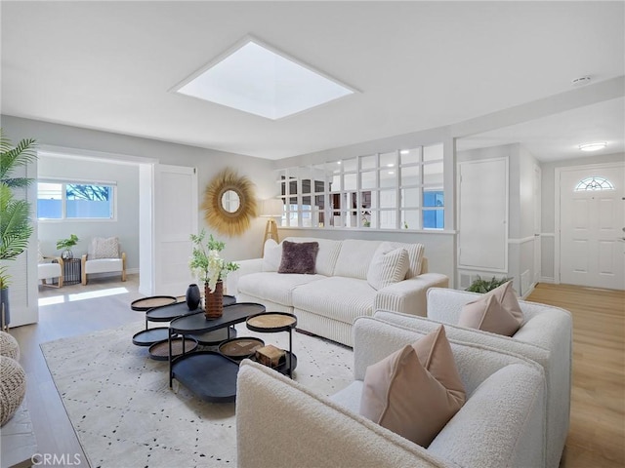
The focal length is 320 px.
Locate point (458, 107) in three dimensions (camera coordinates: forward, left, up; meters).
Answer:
(3.27, -1.51, 1.31)

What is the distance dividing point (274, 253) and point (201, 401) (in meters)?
2.44

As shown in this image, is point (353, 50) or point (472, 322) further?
point (353, 50)

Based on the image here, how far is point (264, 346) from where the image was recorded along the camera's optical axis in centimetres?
249

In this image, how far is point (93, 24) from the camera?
188cm

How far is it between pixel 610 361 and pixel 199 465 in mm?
3314

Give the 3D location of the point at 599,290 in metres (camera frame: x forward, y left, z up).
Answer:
(5.23, -4.75, -0.93)

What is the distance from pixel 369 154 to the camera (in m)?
4.71

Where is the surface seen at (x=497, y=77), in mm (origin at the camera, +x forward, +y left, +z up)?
(2578, -1509, 1278)

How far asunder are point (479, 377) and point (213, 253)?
2.07 m

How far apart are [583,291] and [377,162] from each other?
407 centimetres

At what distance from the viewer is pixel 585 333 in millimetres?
3326

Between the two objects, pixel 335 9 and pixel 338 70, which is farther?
pixel 338 70

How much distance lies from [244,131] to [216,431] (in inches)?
133

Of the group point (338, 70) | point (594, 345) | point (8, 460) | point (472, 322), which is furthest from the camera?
point (594, 345)

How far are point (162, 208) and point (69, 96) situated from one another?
6.54 feet

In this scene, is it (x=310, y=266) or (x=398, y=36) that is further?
(x=310, y=266)

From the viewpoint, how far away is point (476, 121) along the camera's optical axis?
3592 millimetres

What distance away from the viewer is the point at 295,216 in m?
5.91

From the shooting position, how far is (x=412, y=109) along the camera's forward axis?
10.9 feet

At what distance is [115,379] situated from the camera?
2.38 meters

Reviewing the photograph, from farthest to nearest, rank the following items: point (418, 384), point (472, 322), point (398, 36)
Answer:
point (398, 36) → point (472, 322) → point (418, 384)

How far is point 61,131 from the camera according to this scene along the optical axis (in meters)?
3.82
